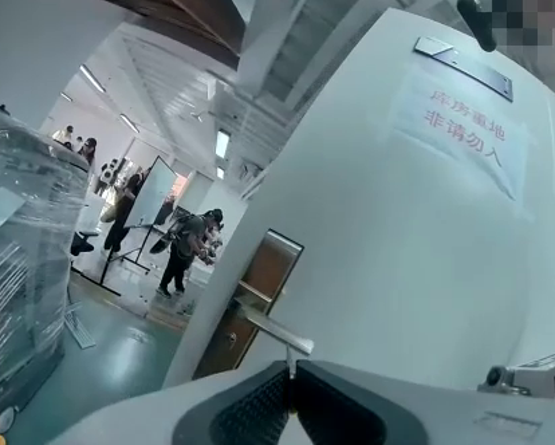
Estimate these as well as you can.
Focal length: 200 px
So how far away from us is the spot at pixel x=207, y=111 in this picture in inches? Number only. 106.2
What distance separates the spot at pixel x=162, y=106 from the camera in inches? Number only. 128.0
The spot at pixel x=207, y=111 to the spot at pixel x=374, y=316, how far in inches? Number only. 125.1
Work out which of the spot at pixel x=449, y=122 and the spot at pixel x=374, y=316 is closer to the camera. spot at pixel x=374, y=316
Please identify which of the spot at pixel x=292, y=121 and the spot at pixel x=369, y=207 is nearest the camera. spot at pixel x=369, y=207
